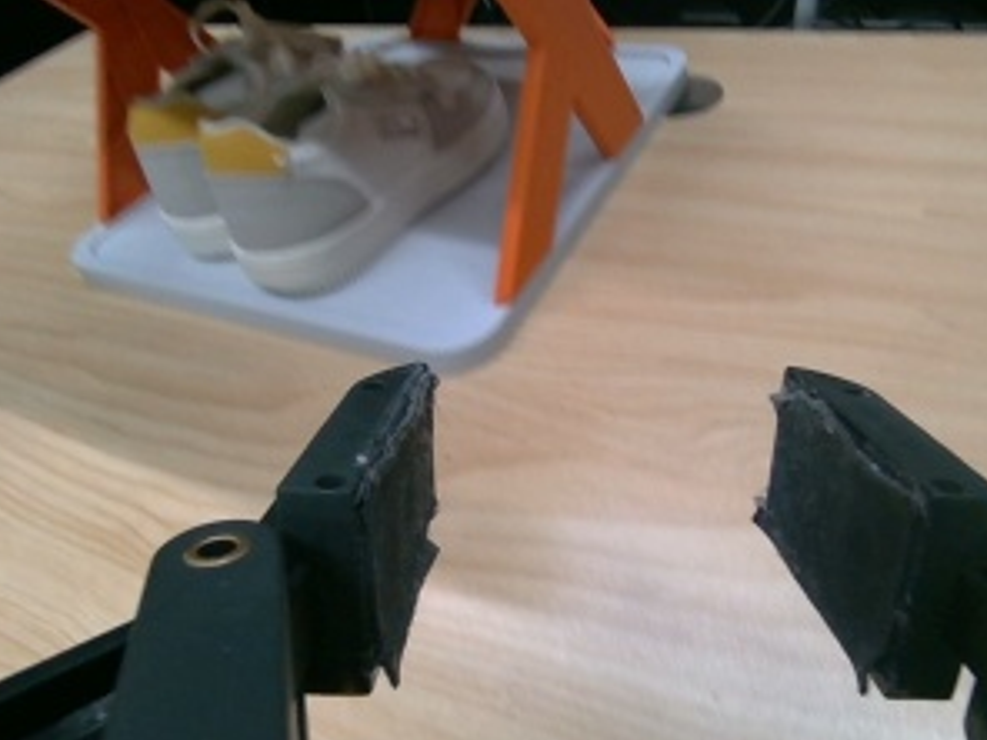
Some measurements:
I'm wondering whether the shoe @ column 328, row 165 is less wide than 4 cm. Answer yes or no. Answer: no
